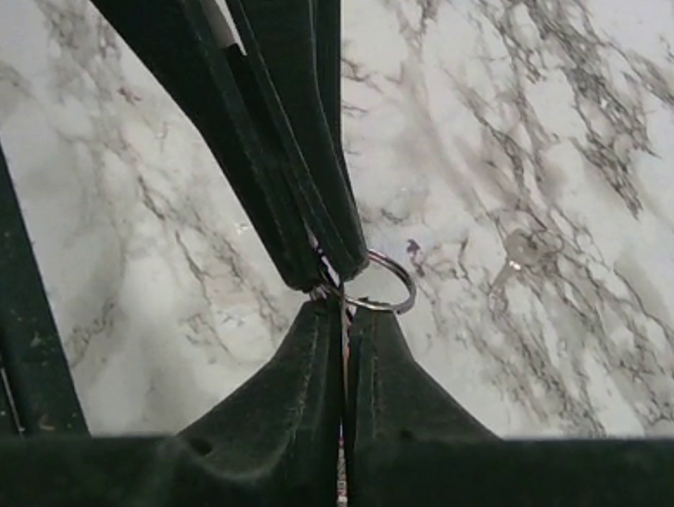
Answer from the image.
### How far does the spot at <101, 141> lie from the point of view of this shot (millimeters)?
411 mm.

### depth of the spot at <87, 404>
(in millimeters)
367 mm.

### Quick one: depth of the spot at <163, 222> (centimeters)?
40.3 cm.

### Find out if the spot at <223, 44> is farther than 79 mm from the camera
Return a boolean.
True

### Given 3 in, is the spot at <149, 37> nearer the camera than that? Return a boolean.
False

